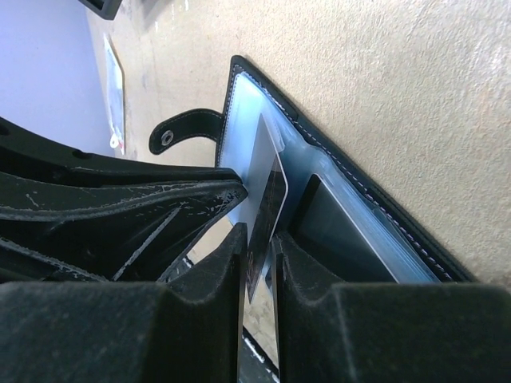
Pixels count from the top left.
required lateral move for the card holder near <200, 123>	left
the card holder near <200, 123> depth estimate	18.5cm
